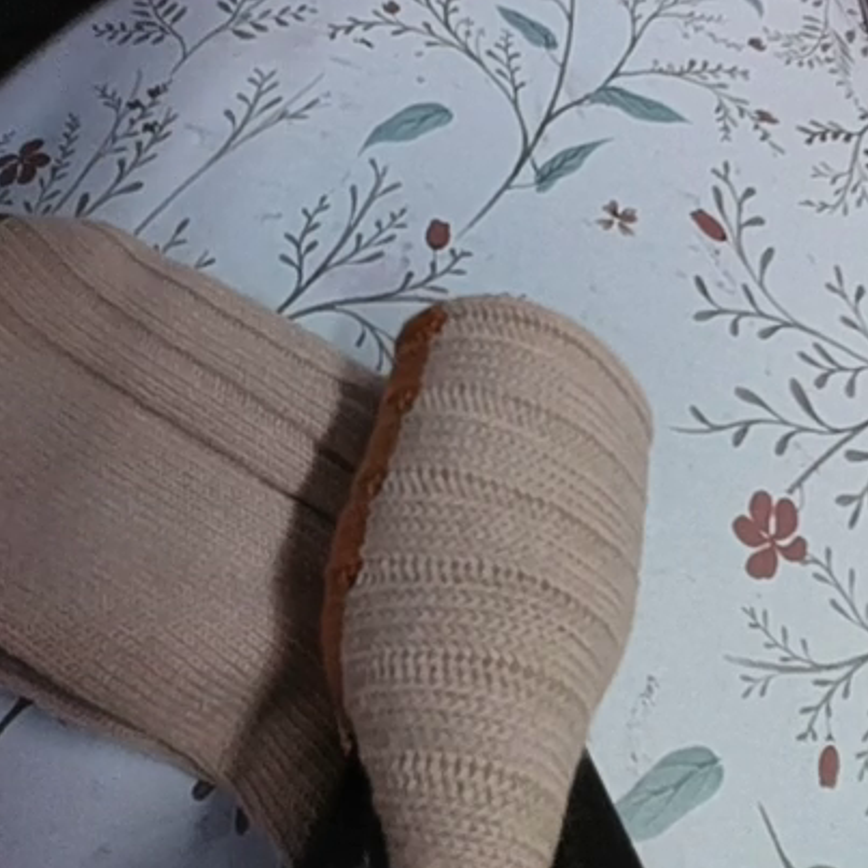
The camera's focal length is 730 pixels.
gripper-frame offset to the brown sock at 89,453: Left 6 cm, then up 3 cm, then forward 3 cm
up/down move to align with the floral cloth at 384,100 (tool frame): Up 8 cm
required vertical gripper shift to the beige knit roll at 500,487, wrist frame: Up 4 cm
measured depth of the floral cloth at 384,100: 17 cm
